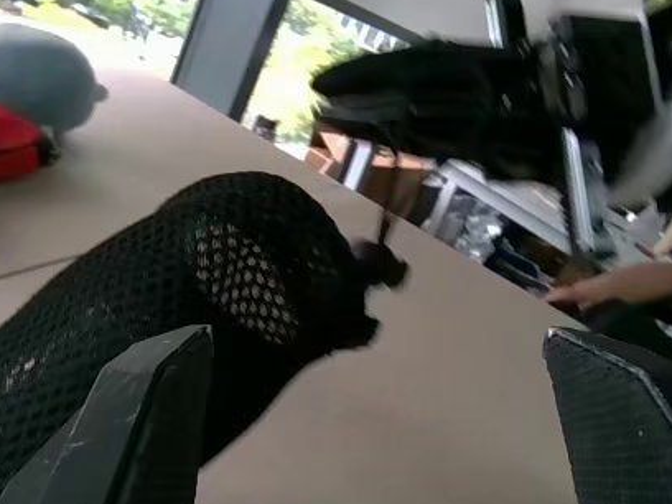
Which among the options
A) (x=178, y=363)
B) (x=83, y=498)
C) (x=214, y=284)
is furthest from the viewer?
(x=214, y=284)

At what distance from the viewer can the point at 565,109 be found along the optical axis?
0.21 m

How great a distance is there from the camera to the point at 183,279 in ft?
0.47

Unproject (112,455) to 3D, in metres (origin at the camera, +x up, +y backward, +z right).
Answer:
(-0.021, -0.063, -0.023)

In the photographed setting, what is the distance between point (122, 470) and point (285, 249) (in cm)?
8.9

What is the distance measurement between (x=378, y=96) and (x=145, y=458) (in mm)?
179

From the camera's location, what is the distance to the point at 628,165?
0.691ft

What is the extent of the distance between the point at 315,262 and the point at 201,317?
2.8 cm

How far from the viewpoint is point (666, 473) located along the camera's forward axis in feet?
0.22

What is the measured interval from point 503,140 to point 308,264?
10.2 cm

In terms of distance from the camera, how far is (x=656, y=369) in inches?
3.04

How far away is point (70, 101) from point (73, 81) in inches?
0.54

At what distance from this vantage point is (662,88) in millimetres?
192

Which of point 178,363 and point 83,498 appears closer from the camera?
point 83,498

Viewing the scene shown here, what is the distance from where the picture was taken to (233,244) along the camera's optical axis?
0.478 feet

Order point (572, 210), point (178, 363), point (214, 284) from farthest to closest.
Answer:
point (572, 210) > point (214, 284) > point (178, 363)

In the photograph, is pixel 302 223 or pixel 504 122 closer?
pixel 302 223

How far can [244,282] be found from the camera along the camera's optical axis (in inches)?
5.77

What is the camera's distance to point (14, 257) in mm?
316

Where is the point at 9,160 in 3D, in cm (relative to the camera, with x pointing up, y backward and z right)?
(5.3, -37.5, -19.0)

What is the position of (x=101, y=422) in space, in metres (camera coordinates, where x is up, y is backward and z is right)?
(-0.018, -0.068, -0.025)

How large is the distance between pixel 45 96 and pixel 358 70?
0.974ft
